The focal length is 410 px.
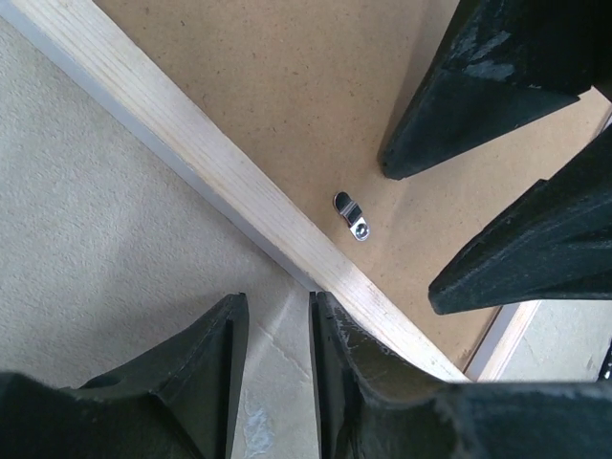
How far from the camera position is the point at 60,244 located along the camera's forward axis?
0.121 metres

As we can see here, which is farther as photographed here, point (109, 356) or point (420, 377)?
point (109, 356)

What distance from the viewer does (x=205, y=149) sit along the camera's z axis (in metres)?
0.121

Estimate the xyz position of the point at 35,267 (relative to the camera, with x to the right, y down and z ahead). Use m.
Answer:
(-0.079, 0.011, 0.118)

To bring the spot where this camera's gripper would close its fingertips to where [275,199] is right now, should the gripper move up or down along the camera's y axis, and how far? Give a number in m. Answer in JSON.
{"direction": "up", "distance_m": 0.036}

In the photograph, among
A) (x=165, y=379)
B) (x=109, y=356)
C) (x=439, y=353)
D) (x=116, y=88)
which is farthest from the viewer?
(x=439, y=353)

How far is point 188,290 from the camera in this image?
0.464ft

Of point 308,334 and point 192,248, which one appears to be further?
point 308,334

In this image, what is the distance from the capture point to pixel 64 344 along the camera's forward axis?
0.406 feet

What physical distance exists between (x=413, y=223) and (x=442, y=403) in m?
0.151

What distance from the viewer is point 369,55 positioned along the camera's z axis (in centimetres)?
15.9

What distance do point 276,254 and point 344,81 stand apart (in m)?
0.069

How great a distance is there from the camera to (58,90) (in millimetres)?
117

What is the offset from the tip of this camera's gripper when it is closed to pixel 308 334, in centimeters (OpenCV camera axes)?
(1.1, 1.6, 1.9)

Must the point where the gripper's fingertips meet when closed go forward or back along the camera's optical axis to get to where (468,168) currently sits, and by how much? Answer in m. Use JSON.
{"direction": "forward", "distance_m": 0.046}

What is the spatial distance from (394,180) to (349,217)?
0.024 m

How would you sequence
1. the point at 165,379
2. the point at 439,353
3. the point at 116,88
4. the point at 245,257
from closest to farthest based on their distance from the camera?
1. the point at 165,379
2. the point at 116,88
3. the point at 245,257
4. the point at 439,353

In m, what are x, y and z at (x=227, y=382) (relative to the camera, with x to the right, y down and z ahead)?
(-0.021, 0.041, 0.110)

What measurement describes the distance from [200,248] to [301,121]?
0.187ft

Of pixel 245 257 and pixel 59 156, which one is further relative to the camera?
pixel 245 257

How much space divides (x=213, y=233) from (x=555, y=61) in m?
0.126

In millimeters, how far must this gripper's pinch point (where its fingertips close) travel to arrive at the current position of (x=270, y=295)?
10

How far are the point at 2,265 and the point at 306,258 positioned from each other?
0.091 metres

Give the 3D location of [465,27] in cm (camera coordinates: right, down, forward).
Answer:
(4.7, -6.0, 12.3)

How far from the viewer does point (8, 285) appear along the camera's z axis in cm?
11.5

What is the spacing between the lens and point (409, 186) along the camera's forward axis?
0.575ft

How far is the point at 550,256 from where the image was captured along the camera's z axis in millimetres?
103
